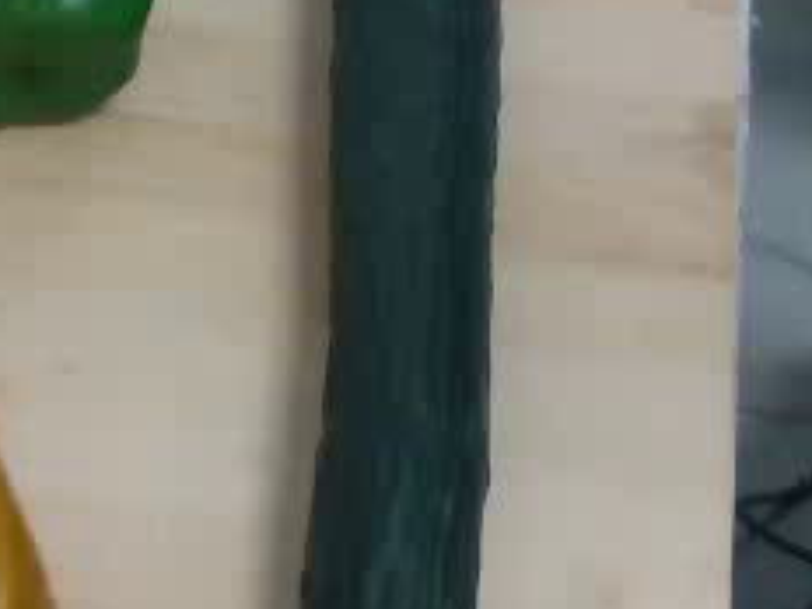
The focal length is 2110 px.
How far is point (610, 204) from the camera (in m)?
0.485
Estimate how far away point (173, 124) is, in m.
0.495
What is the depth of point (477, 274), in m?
0.449
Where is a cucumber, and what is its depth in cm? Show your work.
Location: (390, 575)
Edges: (334, 245), (488, 251)
Apparent size = sqrt((488 - 334)^2 + (251 - 245)^2) = 154 px
Actual size: about 3.2 cm
Depth = focal length * actual size / apparent size = 2110 * 3.2 / 154 = 43.8 cm
